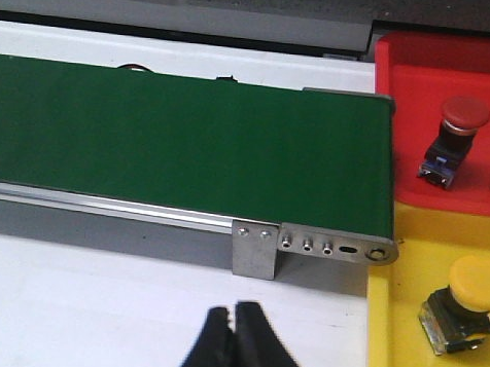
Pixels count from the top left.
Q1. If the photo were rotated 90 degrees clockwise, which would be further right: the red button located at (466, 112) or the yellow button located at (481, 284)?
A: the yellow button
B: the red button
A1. B

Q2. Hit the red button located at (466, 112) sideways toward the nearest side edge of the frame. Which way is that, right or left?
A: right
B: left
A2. A

